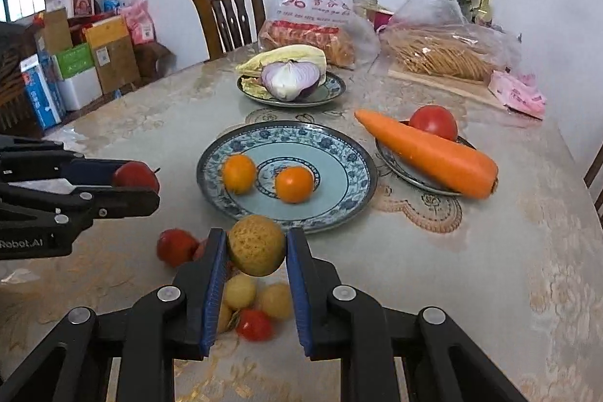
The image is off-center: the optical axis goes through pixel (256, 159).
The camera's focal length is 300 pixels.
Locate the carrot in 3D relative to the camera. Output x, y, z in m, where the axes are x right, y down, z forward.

0.188, 0.007, 0.232

